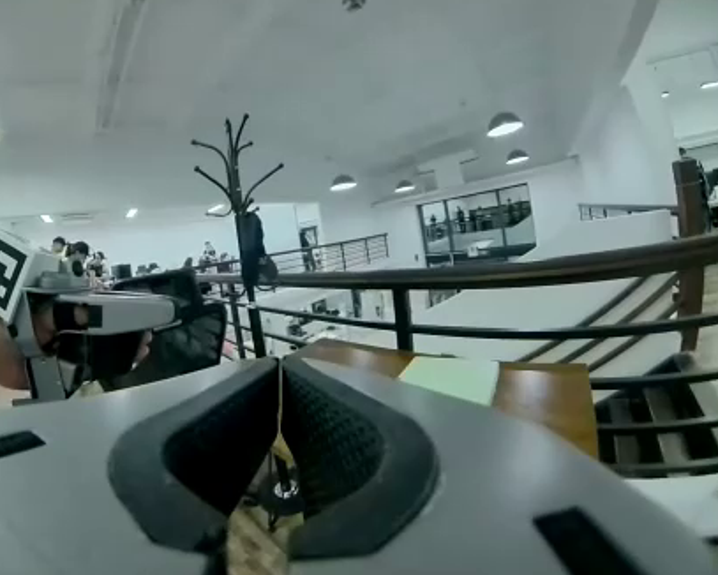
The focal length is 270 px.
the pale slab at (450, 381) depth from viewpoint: 0.73 metres.
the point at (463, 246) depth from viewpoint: 7.60 metres.
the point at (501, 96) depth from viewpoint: 4.45 metres.
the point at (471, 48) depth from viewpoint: 2.97 metres.
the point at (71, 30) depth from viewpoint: 0.73 metres.
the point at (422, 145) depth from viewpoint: 6.36 metres.
